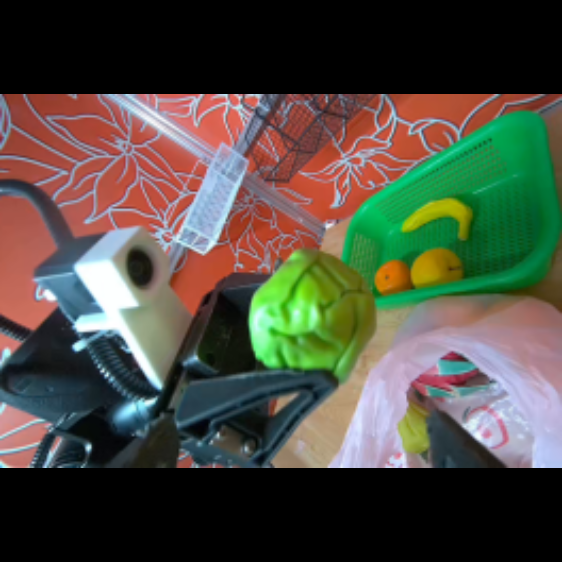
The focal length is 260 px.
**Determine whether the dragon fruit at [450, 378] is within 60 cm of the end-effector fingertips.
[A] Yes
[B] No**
[A]

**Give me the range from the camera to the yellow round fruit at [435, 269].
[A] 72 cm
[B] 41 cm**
[B]

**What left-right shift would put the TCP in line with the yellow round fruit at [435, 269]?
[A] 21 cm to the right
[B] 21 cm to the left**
[A]

